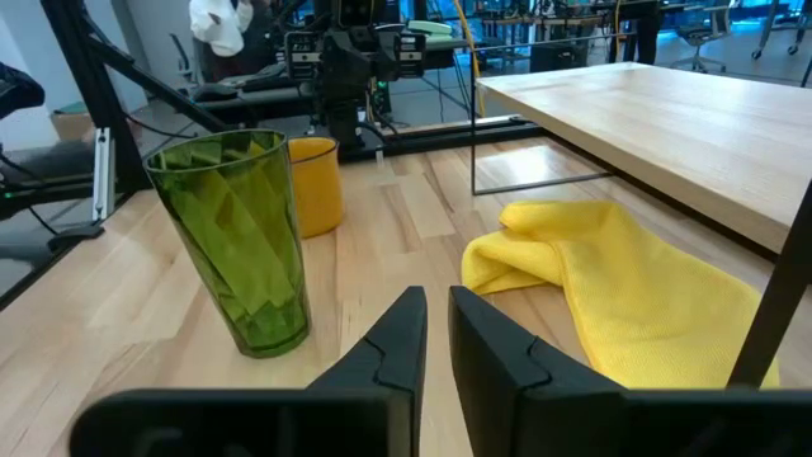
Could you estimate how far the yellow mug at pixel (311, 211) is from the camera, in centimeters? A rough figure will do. About 47 centimeters
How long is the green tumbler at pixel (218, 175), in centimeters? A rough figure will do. About 17 centimeters
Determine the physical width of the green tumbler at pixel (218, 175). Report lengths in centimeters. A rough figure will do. About 7 centimeters
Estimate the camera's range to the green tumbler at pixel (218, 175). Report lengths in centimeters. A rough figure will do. About 24 centimeters
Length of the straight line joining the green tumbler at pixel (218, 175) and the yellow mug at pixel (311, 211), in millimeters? About 232 millimeters
